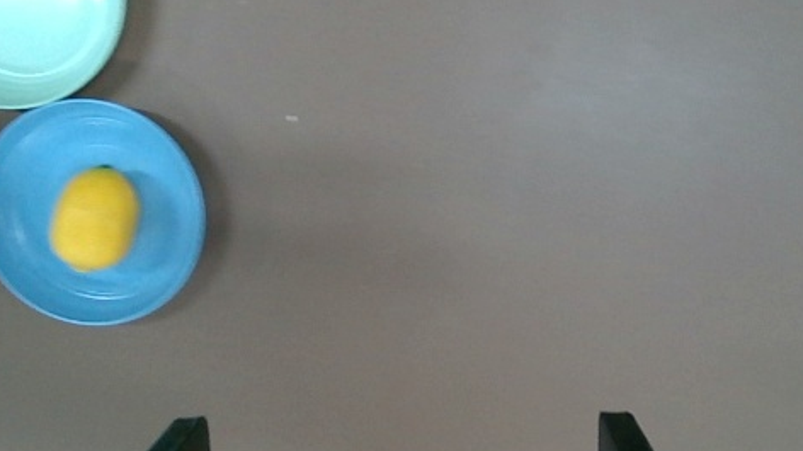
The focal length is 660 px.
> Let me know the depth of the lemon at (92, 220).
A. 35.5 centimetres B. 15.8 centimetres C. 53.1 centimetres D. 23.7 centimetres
C
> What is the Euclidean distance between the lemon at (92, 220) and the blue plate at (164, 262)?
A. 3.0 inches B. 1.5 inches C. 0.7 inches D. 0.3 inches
A
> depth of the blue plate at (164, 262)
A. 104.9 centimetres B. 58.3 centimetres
B
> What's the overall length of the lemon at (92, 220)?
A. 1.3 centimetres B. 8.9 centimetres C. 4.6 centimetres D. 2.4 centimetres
B
